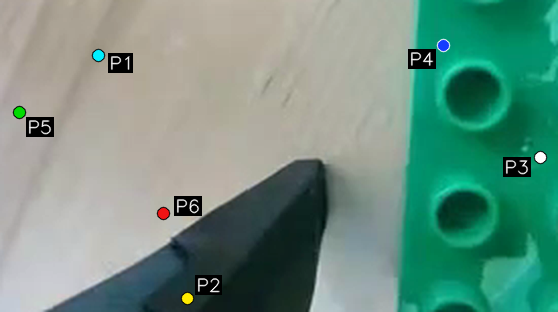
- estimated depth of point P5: 11.2 cm
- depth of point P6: 11.4 cm
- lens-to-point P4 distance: 7.6 cm
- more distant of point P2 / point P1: Point P1
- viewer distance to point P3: 7.8 cm
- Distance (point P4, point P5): 6.9 cm
